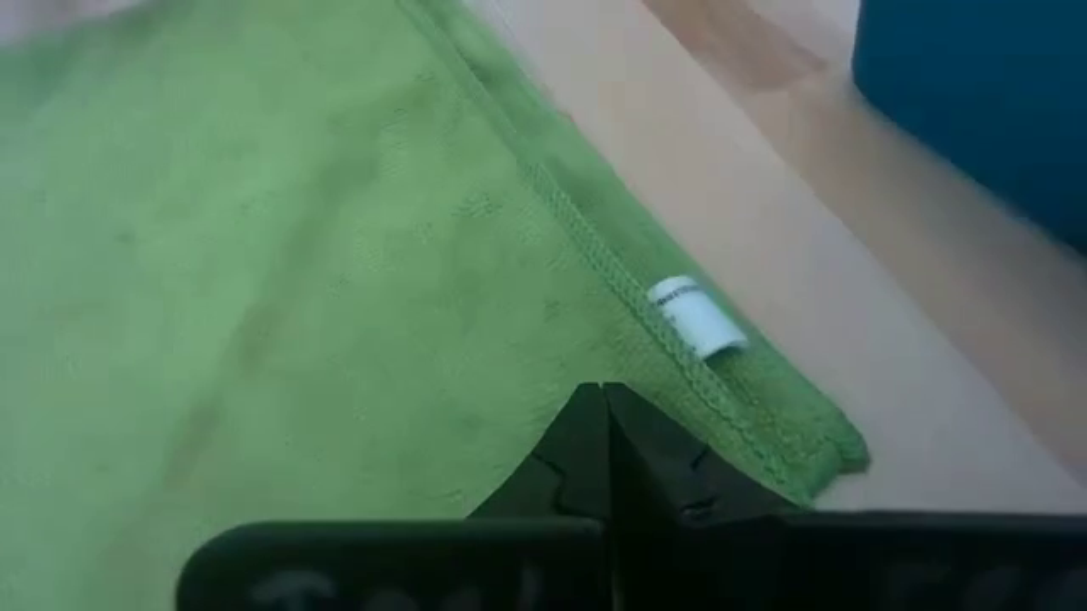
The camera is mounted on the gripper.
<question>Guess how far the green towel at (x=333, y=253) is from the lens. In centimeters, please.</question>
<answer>15.0 cm.</answer>
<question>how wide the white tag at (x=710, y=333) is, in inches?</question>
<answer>0.4 in.</answer>
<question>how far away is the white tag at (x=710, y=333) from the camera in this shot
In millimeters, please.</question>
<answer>118 mm.</answer>
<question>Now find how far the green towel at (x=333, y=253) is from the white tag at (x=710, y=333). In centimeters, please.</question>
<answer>10.1 cm.</answer>
